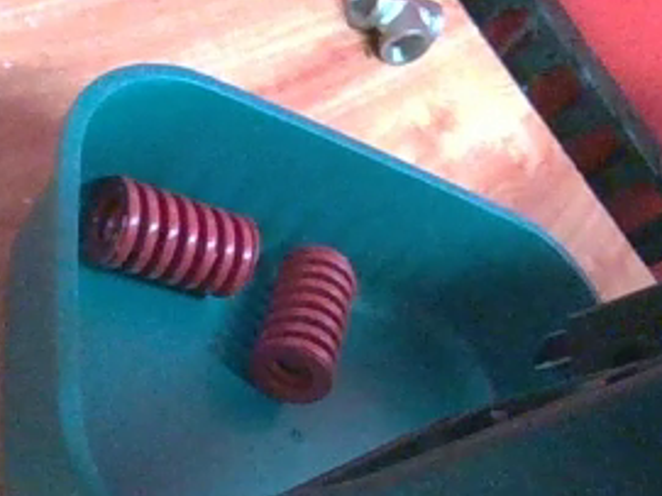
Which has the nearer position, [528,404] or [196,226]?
[528,404]

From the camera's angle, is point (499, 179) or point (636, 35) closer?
point (499, 179)

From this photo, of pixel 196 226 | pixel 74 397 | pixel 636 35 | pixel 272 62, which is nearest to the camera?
pixel 74 397

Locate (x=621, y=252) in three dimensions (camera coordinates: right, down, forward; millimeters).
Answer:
(173, 5, 593)

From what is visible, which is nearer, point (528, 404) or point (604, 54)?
point (528, 404)

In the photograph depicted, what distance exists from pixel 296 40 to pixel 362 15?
0.166 feet

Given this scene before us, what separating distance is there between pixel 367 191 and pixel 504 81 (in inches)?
10.73

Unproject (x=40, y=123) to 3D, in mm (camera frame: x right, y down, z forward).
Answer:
(-101, -43, 333)

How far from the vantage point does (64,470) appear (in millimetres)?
207

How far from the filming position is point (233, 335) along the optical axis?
1.116ft

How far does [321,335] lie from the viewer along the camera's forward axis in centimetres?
32.7

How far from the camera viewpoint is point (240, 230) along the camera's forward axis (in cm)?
32.8

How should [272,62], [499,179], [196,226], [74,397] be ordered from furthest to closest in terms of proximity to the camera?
1. [499,179]
2. [272,62]
3. [196,226]
4. [74,397]

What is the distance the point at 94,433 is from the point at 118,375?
24mm

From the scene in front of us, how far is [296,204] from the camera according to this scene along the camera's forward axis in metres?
0.348

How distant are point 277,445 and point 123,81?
0.443 feet

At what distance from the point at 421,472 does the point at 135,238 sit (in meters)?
0.216

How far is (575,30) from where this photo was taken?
0.657 m

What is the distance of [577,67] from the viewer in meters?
0.636

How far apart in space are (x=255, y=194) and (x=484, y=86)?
0.271 metres

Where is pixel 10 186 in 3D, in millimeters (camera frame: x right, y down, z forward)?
(-105, -20, 311)

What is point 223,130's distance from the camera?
311mm

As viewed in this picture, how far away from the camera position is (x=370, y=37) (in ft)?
1.682
